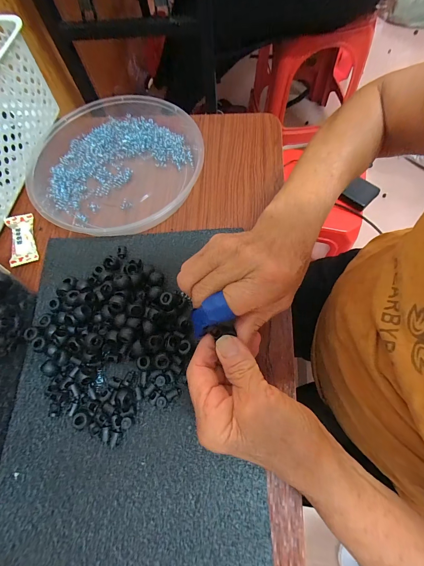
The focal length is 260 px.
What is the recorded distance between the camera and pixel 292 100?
1.192 metres

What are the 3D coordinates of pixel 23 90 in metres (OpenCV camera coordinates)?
(-0.259, -0.264, 0.358)

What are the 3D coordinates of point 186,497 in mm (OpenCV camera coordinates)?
(-22, 187, 228)

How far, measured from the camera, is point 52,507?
0.233 meters

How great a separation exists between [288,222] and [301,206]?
0.076 ft

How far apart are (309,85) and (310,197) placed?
4.030ft

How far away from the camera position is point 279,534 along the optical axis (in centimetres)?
22.3

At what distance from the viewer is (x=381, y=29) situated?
123.7cm

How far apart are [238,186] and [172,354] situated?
240mm

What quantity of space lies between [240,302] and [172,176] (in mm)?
269

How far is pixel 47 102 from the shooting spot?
15.91 inches

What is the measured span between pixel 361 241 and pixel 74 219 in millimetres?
621

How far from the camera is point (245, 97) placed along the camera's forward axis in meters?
1.113

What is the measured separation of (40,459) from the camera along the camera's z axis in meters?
0.248

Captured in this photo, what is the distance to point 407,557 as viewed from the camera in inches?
6.44

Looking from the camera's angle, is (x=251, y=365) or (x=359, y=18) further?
(x=359, y=18)

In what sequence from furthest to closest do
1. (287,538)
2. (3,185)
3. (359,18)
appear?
(359,18) → (3,185) → (287,538)

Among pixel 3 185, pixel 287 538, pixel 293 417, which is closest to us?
pixel 293 417

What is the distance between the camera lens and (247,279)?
0.179 metres

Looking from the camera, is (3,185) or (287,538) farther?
(3,185)

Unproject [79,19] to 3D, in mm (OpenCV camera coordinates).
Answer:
(-307, -611, 606)

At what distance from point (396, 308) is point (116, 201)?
35.9 cm
